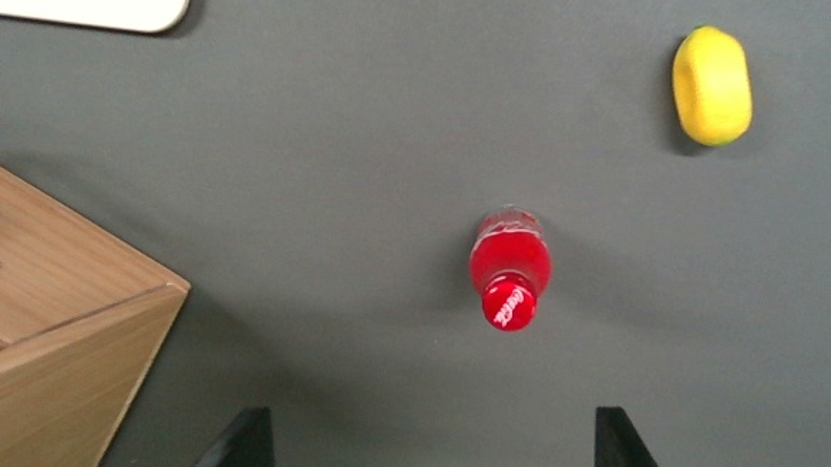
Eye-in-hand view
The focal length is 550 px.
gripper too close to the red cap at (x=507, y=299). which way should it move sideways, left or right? left
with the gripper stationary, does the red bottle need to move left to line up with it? yes
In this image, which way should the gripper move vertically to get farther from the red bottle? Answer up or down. down
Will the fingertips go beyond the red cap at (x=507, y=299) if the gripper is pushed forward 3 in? no
